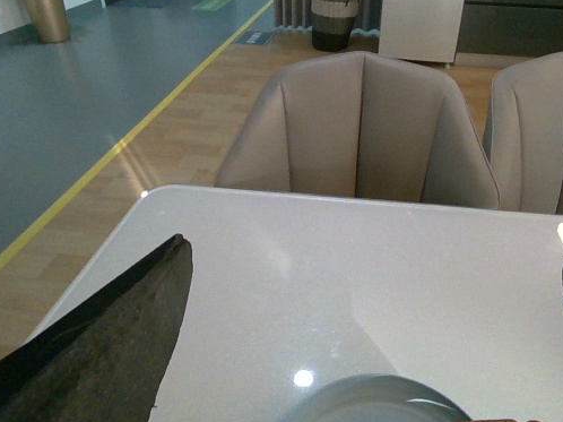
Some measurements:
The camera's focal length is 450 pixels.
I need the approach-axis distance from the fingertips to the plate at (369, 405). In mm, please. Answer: Approx. 178 mm
